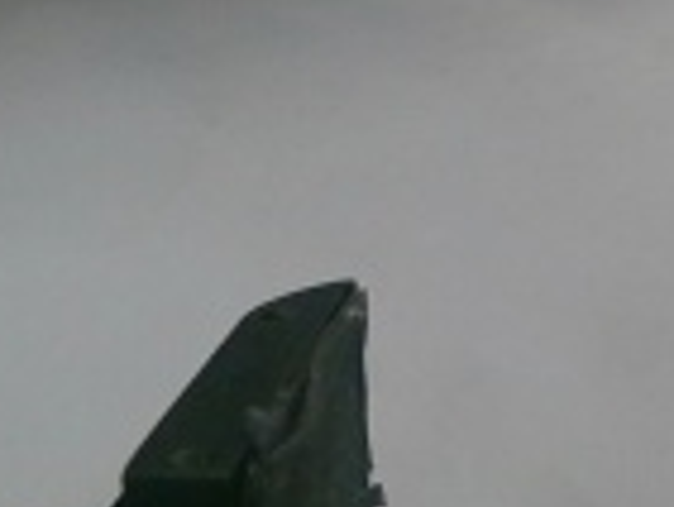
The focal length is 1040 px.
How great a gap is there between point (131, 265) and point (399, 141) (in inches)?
2.30

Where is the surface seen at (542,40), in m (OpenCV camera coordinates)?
(0.048, -0.050, 0.240)

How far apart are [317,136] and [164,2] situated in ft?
0.251

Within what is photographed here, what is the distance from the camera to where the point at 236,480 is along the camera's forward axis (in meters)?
0.071

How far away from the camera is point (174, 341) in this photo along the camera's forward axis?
7.30 inches

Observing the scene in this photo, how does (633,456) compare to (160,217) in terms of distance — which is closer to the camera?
(633,456)

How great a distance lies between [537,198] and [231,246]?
0.191 feet

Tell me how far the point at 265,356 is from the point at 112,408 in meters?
0.094

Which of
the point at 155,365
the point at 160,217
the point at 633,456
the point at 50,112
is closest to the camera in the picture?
the point at 633,456

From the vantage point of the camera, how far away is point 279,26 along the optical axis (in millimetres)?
261

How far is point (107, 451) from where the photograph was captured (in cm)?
16.9

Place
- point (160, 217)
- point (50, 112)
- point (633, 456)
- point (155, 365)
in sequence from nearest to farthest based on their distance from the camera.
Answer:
point (633, 456), point (155, 365), point (160, 217), point (50, 112)

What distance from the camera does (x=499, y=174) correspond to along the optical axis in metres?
0.205

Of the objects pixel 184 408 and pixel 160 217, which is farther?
pixel 160 217

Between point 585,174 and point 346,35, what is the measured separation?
0.258 feet

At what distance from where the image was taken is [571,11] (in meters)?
0.248

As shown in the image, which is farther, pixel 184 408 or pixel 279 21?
pixel 279 21

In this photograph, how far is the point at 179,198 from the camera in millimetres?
215

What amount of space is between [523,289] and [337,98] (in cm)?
7.5

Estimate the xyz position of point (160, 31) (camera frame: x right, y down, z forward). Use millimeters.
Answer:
(-41, -53, 267)

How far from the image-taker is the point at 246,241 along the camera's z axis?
7.96 inches

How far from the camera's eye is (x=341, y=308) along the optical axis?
0.096 metres

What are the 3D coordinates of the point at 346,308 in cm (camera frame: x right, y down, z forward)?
(0.1, 0.5, 9.7)
